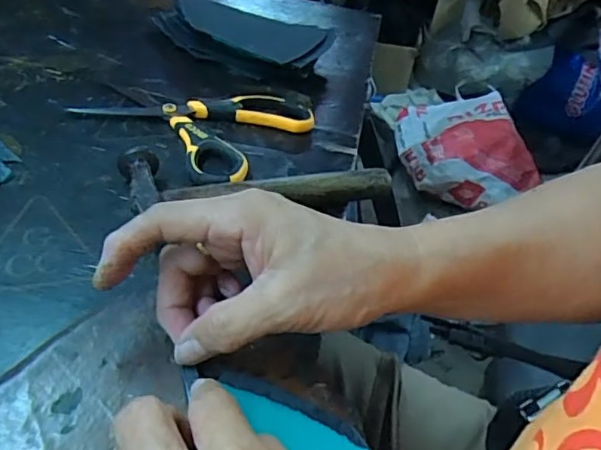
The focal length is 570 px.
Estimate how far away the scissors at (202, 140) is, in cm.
49.5
